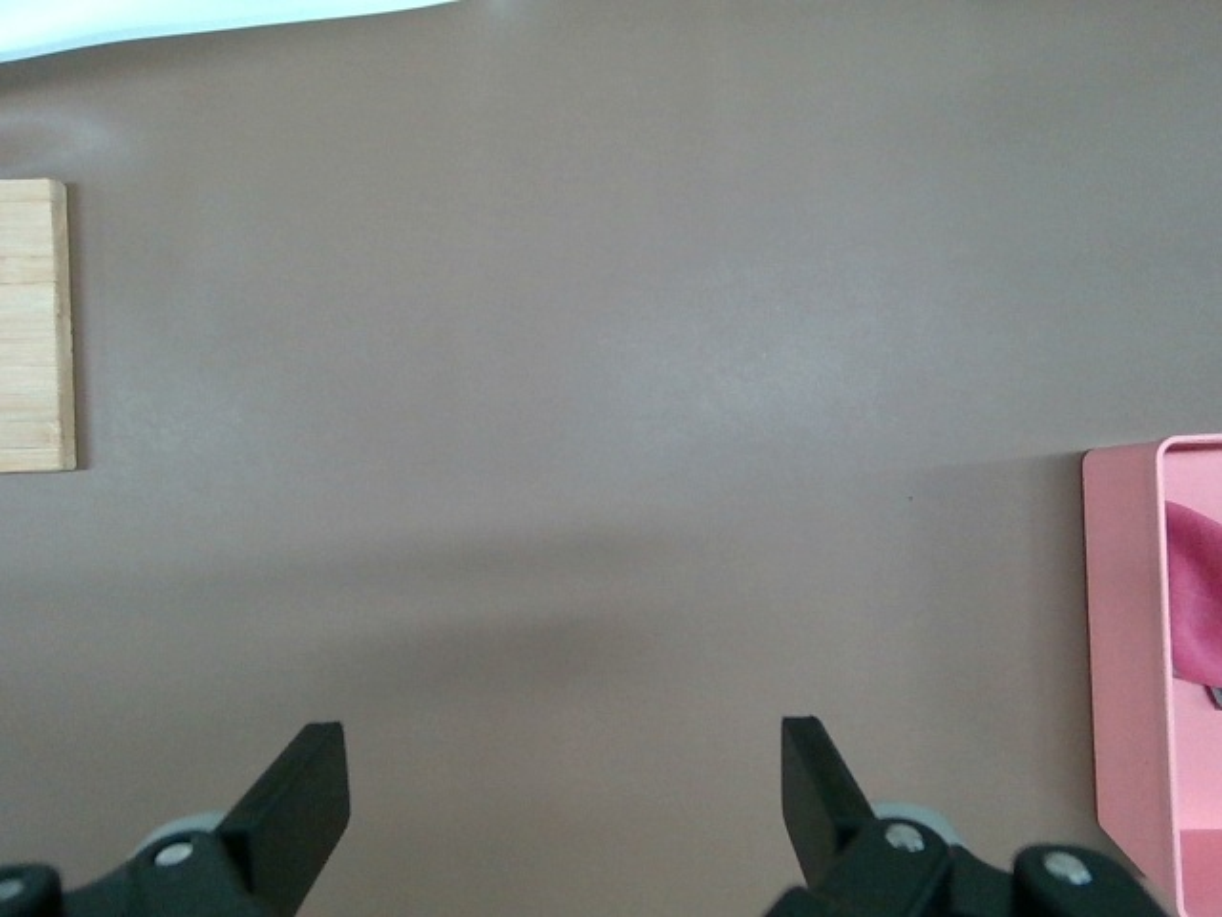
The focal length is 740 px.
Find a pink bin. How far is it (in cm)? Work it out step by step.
Pixel: (1156, 721)
Edges: (1152, 444), (1152, 881)
Apparent span = 881 − 444 = 437 px
True span ≈ 30.0 cm
Depth = focal length × true span / apparent span = 740 × 30.0 / 437 = 50.8 cm
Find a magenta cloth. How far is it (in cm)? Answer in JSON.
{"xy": [1194, 535], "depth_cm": 54.5}
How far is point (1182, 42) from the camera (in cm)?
55.7
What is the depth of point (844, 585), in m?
0.58
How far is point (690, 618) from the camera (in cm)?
59.0
